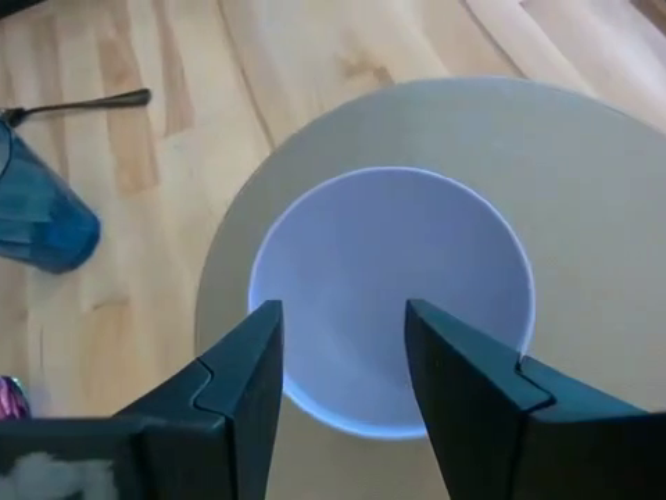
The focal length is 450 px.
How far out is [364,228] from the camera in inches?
11.52

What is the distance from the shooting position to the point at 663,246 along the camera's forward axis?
0.30 m

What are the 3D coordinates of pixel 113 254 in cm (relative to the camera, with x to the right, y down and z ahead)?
(-18.3, 0.4, 36.7)

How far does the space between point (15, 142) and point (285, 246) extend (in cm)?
19.4

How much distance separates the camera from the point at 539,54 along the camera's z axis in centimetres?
38.1

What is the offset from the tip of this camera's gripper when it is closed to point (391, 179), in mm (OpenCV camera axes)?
(30, -60, 163)

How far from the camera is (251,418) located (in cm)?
6.8

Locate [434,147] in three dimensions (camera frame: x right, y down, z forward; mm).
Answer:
(80, -80, 360)

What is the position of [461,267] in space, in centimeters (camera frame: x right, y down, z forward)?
(7.8, 1.1, 28.1)

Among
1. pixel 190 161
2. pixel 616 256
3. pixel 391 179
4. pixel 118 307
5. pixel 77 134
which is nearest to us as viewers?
pixel 391 179

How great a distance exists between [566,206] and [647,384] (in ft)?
0.40

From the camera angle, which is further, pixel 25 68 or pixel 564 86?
pixel 25 68

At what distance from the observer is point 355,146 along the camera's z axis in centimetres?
37.2

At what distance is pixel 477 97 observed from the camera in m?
0.37

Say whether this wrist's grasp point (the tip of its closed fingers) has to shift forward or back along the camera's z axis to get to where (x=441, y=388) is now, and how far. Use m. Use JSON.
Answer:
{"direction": "back", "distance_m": 0.017}

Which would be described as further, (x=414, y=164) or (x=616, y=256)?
(x=414, y=164)

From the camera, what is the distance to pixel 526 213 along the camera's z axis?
32.7 centimetres

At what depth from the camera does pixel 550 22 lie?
393 millimetres

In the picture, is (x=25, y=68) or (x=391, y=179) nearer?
(x=391, y=179)

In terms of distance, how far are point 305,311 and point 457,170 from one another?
0.528 feet

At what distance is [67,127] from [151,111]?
0.09 metres

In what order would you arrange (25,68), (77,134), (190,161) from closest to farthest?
1. (190,161)
2. (77,134)
3. (25,68)

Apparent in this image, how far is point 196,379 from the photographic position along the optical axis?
0.07 m

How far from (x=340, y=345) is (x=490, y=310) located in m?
0.10

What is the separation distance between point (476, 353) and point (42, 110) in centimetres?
51.7

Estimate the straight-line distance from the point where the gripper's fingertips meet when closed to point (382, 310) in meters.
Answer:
0.20

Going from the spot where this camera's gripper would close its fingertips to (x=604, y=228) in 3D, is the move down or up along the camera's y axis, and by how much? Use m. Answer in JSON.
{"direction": "up", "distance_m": 0.032}
